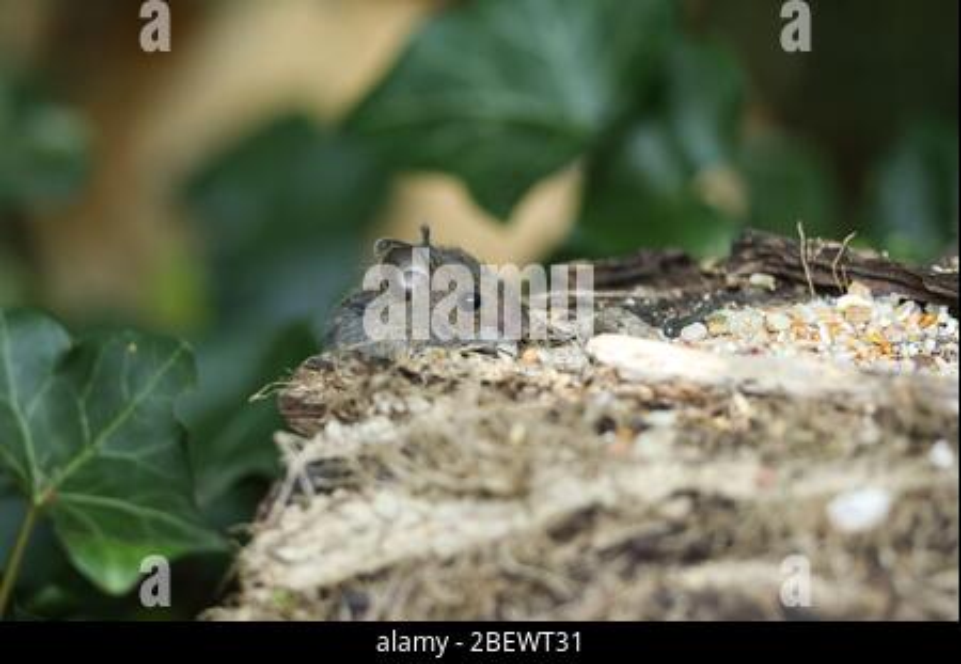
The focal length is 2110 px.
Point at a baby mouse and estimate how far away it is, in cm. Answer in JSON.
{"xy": [411, 280], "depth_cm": 33.5}
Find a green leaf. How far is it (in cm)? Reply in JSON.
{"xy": [669, 163], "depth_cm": 52.7}
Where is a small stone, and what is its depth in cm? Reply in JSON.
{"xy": [859, 509], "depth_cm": 28.4}
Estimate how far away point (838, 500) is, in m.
0.285
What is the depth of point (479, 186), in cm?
47.1
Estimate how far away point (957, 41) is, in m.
0.599
